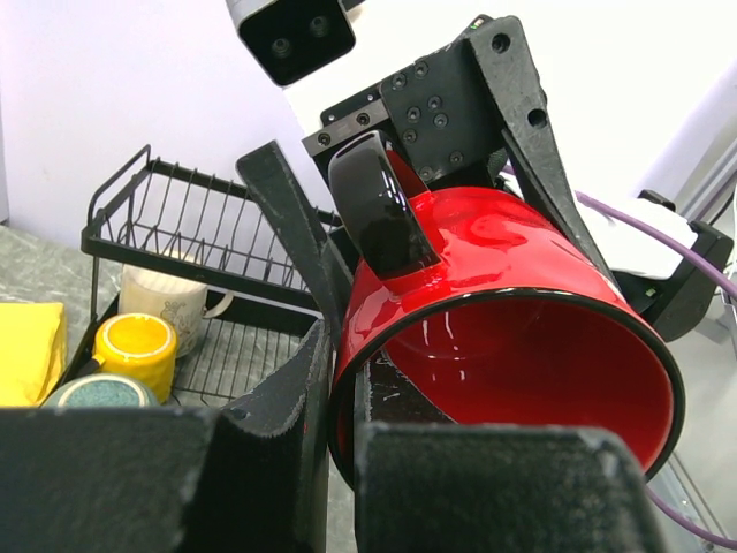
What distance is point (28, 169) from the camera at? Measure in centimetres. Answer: Somewhere near 71.5 centimetres.
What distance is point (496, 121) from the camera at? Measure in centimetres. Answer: Somewhere near 18.7 centimetres.
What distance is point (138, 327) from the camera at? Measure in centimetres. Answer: Somewhere near 50.6 centimetres.
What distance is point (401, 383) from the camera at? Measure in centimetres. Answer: Somewhere near 9.4 centimetres.
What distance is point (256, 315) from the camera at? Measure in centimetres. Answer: Somewhere near 69.9 centimetres.
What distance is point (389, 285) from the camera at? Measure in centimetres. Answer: Somewhere near 10.6 centimetres.
